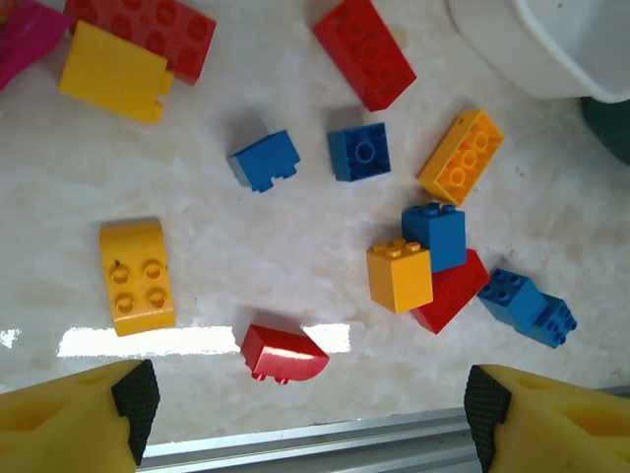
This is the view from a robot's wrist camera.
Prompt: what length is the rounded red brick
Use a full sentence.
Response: End to end, the rounded red brick spans about 5.5 cm.

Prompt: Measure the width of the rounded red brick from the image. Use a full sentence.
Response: The rounded red brick measures 3.2 cm across.

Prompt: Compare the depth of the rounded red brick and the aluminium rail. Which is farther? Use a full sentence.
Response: Between the aluminium rail and the rounded red brick, the one that lies farther from the camera is the aluminium rail.

